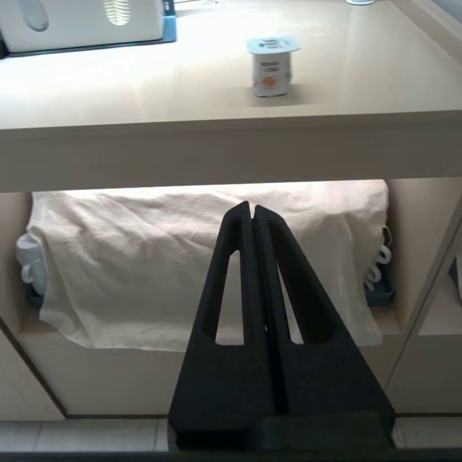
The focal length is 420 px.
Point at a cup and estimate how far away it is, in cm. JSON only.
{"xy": [273, 64], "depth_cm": 52.4}
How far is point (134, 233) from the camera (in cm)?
85.6
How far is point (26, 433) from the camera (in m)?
1.144
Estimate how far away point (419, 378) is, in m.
0.963
